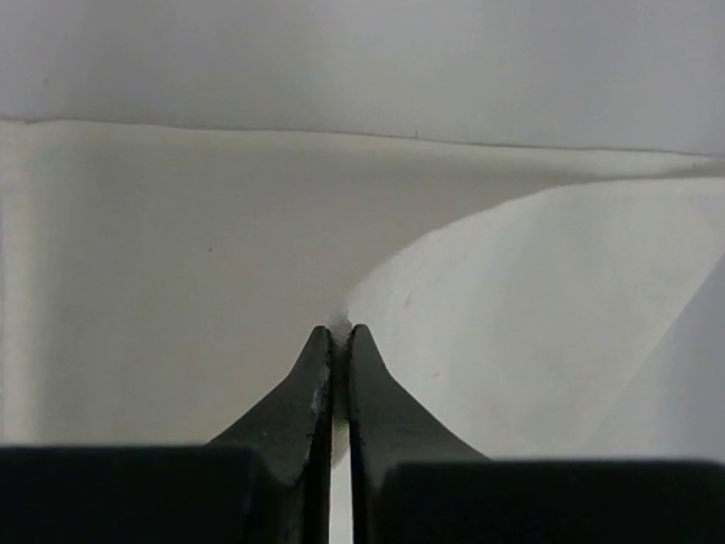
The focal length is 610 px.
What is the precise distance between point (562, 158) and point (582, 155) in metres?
0.02

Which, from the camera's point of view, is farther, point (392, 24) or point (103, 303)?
point (392, 24)

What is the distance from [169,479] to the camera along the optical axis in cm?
3.3

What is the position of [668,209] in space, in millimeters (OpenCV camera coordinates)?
(200, -41, 403)

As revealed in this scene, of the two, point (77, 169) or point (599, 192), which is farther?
point (599, 192)

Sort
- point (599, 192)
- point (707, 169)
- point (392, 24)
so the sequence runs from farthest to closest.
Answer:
1. point (707, 169)
2. point (599, 192)
3. point (392, 24)

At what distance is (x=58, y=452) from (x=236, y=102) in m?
0.23

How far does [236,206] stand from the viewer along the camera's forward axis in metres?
0.26

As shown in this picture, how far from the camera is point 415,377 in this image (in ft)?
1.08

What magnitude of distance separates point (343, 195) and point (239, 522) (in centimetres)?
25.3

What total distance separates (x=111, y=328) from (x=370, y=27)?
17.0 cm

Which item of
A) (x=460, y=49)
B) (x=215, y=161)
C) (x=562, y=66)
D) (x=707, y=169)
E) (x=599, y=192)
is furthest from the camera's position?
(x=707, y=169)

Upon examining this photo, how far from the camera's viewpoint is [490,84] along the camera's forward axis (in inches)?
12.16

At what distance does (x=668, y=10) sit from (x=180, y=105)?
11.72 inches

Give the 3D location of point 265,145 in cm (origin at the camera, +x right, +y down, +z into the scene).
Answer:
(-4.1, -5.4, 25.7)

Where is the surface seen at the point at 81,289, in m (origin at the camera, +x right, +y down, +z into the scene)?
(-0.109, 0.007, 0.234)

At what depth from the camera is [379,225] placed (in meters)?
0.29

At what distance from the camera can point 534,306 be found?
0.36m

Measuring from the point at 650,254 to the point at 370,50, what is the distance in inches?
9.60

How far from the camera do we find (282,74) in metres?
0.25

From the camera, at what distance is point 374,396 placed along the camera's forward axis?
0.313ft

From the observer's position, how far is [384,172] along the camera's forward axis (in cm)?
28.9

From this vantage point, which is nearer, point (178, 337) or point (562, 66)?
point (178, 337)
